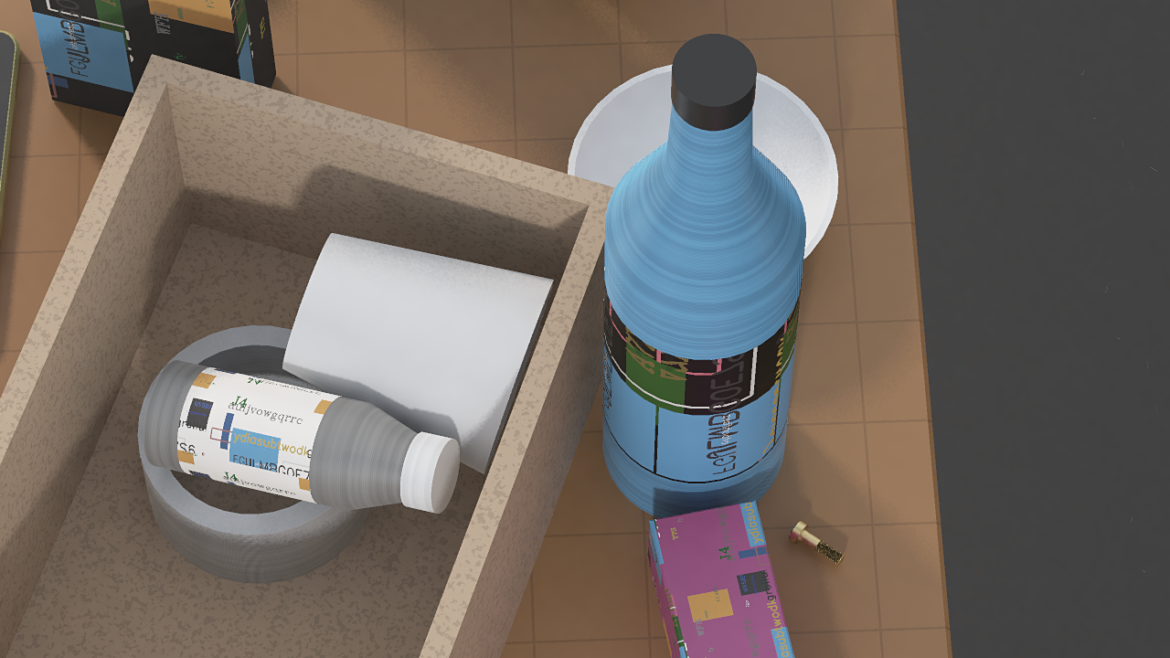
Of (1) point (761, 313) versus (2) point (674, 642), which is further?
(2) point (674, 642)

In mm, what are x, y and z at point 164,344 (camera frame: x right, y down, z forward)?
(-177, 6, 1757)

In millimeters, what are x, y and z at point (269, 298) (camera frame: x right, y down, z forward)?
(-134, -13, 1767)

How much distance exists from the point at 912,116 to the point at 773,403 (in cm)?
122.7

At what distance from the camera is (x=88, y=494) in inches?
67.92

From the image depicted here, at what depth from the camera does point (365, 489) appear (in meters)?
1.630

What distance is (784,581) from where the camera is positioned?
5.613 feet

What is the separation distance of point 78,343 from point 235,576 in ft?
0.391

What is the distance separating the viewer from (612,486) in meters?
1.731

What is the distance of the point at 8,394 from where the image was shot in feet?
5.301

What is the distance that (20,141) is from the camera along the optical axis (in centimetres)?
180.6

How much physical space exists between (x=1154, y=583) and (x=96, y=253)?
120.6 cm

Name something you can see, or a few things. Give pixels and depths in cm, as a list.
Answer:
- cup (419, 338): 163.7 cm
- bottle (701, 299): 155.2 cm

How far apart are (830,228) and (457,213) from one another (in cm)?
18.0

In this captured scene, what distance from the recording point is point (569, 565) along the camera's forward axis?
5.624 ft

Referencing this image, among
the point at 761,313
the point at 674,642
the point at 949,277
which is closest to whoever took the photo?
the point at 761,313

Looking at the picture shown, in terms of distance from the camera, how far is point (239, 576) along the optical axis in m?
1.702

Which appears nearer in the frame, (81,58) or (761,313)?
(761,313)
